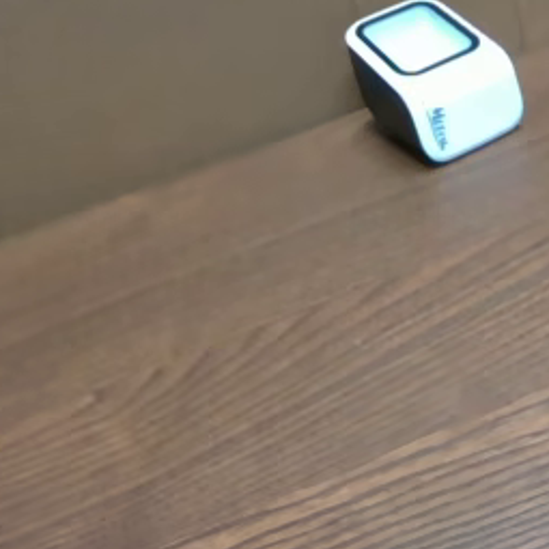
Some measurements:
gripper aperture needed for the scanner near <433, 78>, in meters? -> 0.110 meters
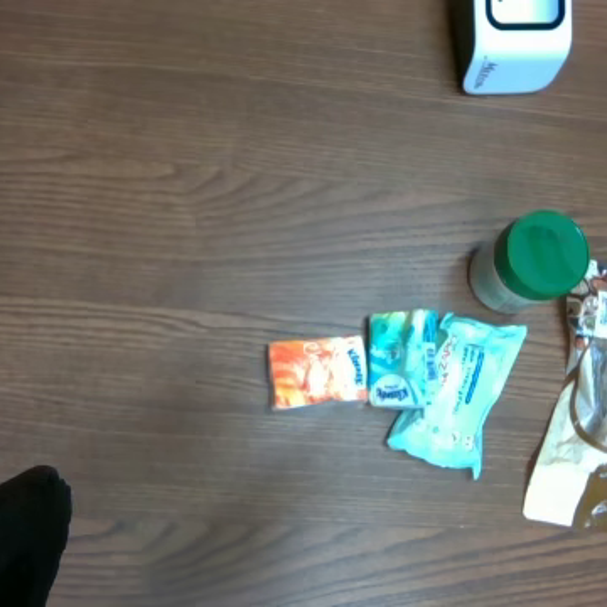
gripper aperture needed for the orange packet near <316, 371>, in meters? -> 0.049 meters
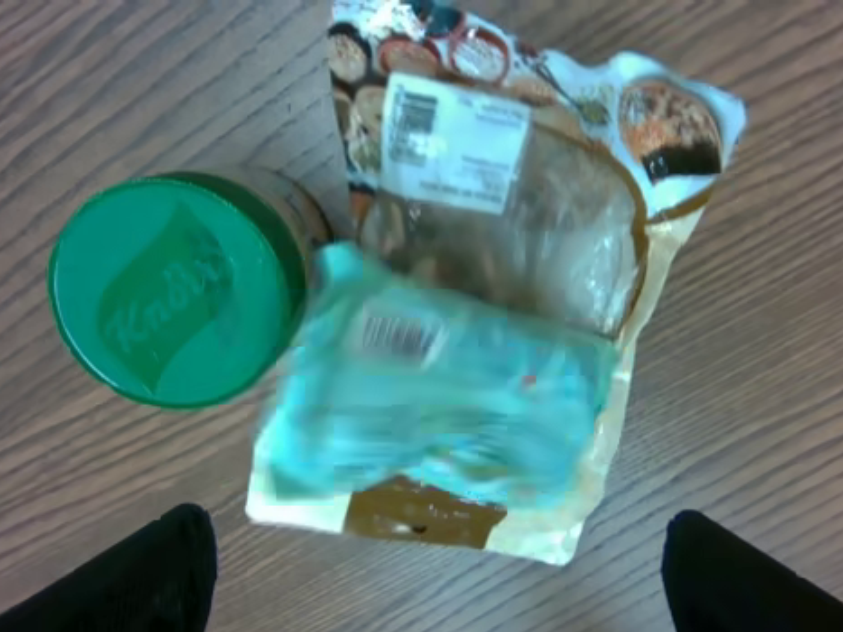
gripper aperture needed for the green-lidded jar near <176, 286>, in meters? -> 0.068 meters
